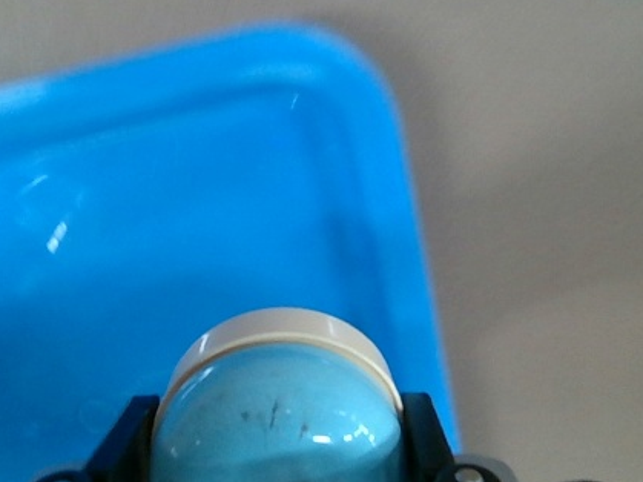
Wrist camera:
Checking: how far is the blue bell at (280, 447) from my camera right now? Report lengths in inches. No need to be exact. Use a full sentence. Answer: Measured from the camera, the blue bell at (280, 447) is 5in away.
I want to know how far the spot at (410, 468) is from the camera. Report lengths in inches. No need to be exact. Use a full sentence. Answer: The spot at (410, 468) lies at roughly 5in from the camera.
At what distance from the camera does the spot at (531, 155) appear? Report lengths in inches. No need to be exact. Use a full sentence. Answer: Looking through the camera, the spot at (531, 155) is about 8in away.
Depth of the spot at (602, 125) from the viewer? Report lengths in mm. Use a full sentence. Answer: Looking through the camera, the spot at (602, 125) is about 202mm away.
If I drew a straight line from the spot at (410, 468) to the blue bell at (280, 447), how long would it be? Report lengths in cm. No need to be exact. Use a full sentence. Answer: The direct distance between the spot at (410, 468) and the blue bell at (280, 447) works out to 3cm.
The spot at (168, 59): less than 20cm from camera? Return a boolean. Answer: True
